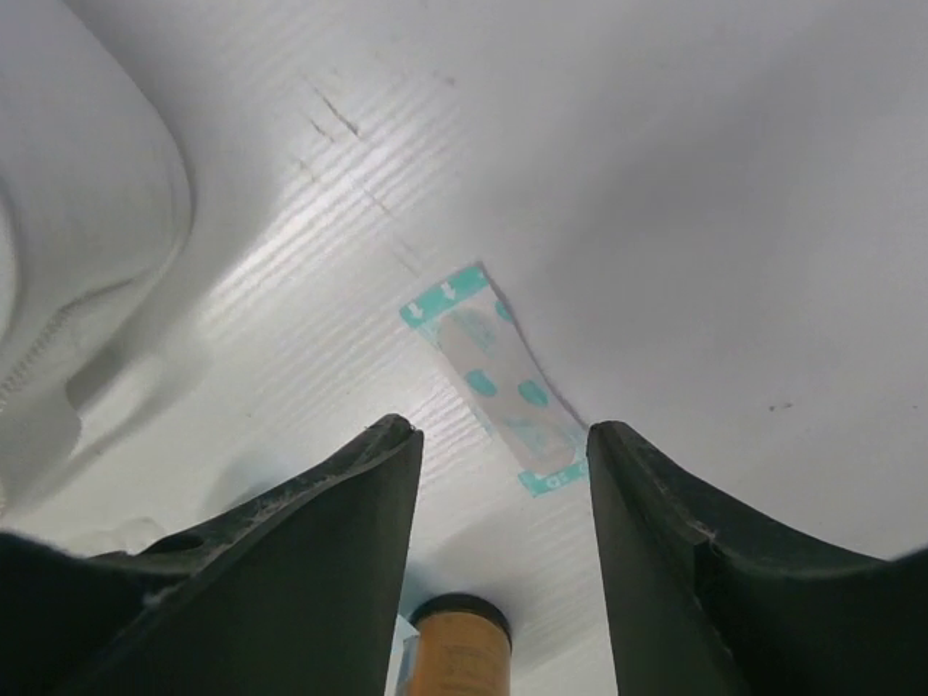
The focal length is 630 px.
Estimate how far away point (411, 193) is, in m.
0.211
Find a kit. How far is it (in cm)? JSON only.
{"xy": [34, 187], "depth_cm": 13.7}
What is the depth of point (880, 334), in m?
0.229
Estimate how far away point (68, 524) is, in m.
0.252
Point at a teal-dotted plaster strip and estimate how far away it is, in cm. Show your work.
Pixel: (492, 370)
Edge pixels: (436, 284), (573, 480)
Size in the image = √((573 − 436)² + (480 − 284)²) = 239 px
Physical size ≈ 9.4 cm
Depth = focal length × physical size ÷ size in the image = 630 × 9.4 ÷ 239 = 24.8 cm
